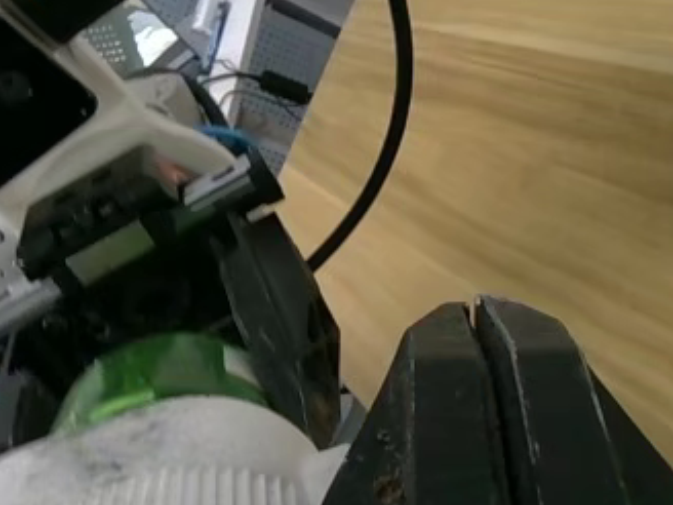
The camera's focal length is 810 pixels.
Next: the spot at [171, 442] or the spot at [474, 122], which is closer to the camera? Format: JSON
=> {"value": "spot at [171, 442]"}
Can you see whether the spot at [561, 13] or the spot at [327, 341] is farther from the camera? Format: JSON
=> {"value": "spot at [561, 13]"}
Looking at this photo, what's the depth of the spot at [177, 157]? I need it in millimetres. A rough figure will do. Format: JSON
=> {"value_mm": 207}
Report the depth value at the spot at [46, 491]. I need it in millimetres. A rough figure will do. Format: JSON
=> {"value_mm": 93}
